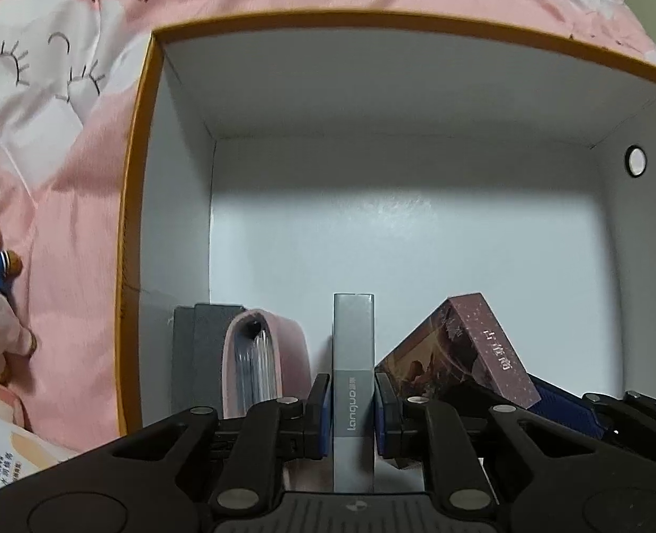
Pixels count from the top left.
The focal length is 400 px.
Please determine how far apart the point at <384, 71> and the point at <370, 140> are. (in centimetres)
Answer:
Around 7.1 centimetres, point to point.
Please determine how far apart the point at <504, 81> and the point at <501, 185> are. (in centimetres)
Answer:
Around 8.2 centimetres, point to point.
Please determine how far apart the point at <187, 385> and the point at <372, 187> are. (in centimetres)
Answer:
Around 16.5 centimetres, point to point.
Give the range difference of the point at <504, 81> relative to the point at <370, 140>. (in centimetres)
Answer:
-6.6 centimetres, approximately.
